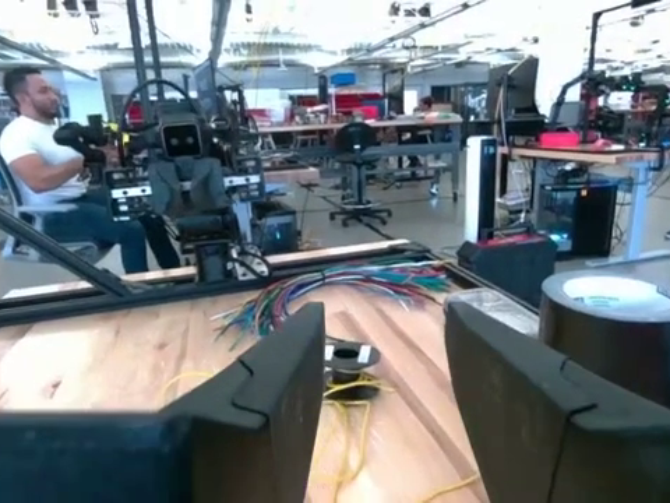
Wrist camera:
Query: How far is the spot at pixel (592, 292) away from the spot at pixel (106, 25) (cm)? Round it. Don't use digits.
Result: Four hundred ninety-three centimetres
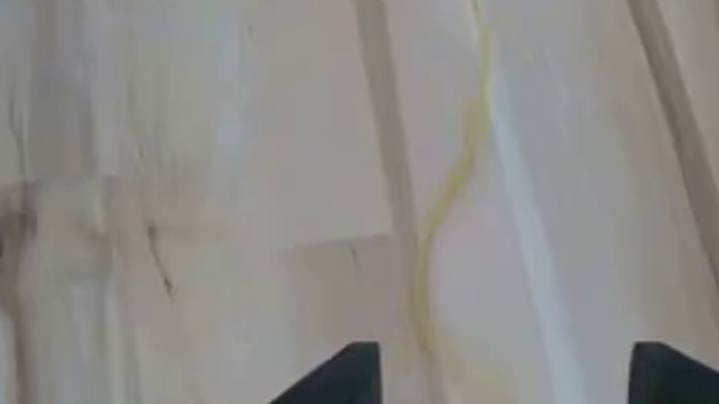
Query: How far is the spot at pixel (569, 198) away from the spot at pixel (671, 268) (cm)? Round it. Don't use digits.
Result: Five centimetres
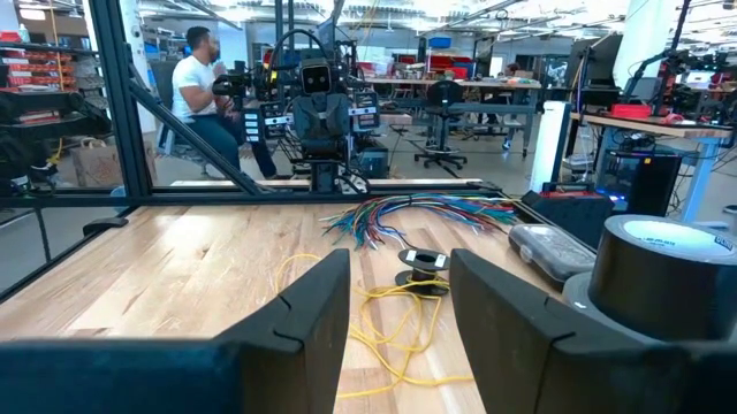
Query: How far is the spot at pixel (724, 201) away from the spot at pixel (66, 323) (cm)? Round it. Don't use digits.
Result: Four hundred eleven centimetres
